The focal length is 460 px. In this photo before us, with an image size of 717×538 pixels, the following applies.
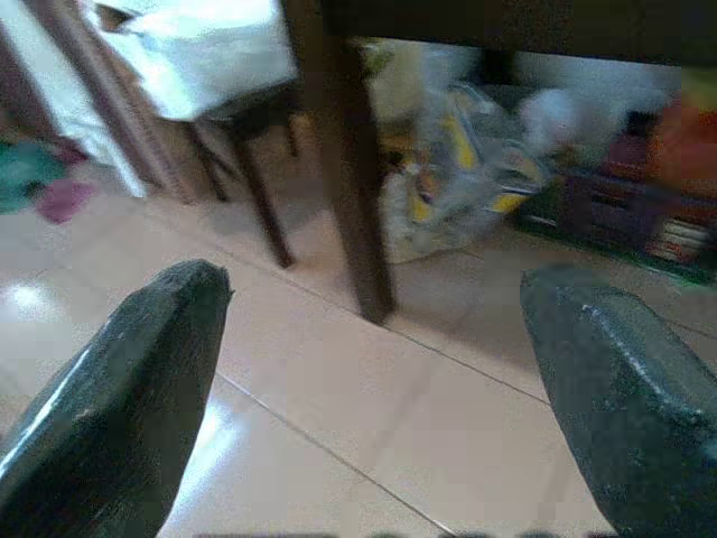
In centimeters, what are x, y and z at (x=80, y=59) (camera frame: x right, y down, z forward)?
(-68.1, -50.2, 111.3)

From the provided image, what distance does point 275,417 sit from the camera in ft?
2.882

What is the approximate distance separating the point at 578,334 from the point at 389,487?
0.772 metres

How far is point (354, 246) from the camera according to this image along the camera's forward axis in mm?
794

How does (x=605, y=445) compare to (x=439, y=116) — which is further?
(x=439, y=116)

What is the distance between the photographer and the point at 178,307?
0.244 feet

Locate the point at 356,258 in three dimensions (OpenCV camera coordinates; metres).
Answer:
(-0.001, -0.011, 0.817)

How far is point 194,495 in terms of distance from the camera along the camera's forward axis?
81.2 cm

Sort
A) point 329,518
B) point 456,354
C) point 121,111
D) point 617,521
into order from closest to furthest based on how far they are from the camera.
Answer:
point 617,521 < point 329,518 < point 456,354 < point 121,111

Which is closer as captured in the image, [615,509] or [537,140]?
[615,509]

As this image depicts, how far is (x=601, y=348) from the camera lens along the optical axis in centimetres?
7.0

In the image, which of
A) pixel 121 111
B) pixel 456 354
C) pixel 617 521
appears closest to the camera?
pixel 617 521

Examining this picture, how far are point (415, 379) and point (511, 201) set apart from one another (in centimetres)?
40.0

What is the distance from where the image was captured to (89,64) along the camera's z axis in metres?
1.094

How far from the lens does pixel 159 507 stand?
0.070m

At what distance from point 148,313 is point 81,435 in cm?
2.2

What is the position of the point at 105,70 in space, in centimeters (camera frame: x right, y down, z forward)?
(-60.3, -46.6, 108.6)

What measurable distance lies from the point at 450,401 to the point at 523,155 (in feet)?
1.671

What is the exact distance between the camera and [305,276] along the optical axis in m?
1.109

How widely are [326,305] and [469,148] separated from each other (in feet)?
1.500

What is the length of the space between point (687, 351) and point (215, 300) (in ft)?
0.265

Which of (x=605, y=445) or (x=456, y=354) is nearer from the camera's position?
(x=605, y=445)

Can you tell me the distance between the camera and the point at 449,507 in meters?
0.719
